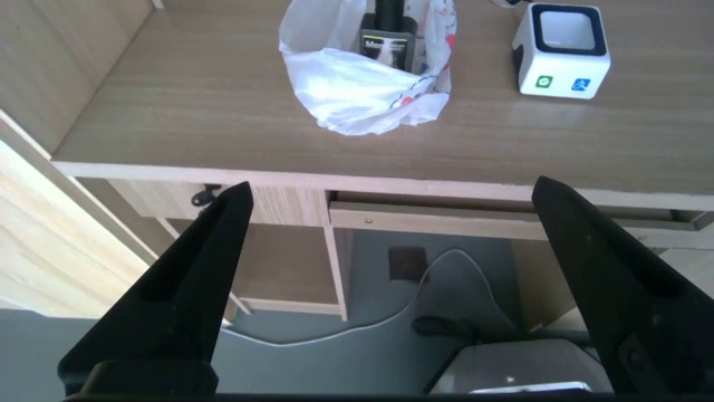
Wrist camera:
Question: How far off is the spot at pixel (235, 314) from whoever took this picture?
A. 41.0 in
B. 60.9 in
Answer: A

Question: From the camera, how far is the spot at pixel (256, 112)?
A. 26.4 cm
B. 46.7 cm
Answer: B

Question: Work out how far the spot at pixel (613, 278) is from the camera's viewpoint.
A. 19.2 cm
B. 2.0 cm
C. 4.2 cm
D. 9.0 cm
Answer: D

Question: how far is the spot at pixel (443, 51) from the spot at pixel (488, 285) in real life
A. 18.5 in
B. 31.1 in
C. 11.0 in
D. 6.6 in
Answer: B

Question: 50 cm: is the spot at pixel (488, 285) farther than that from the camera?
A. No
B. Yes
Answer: B

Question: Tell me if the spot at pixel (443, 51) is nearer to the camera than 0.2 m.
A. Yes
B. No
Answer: B

